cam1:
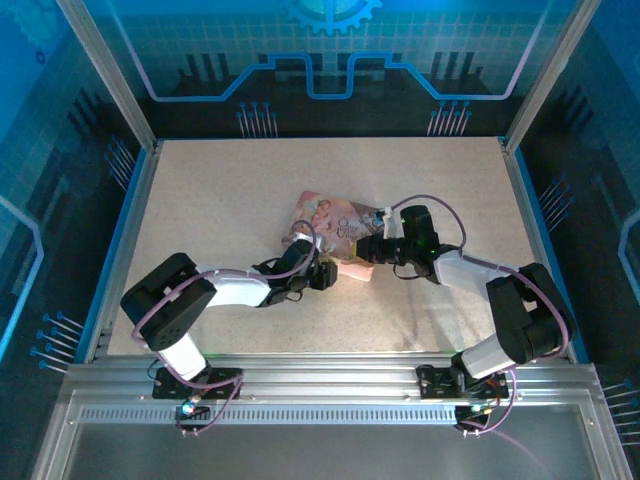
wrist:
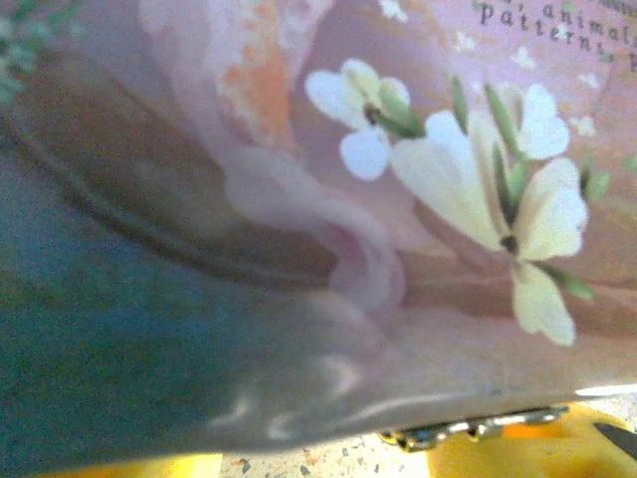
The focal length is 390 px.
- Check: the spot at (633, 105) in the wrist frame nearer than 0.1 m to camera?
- Yes
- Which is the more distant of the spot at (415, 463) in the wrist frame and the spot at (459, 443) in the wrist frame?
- The spot at (415, 463) in the wrist frame
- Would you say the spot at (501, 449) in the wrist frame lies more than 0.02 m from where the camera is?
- Yes
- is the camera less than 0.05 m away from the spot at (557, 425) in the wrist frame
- No
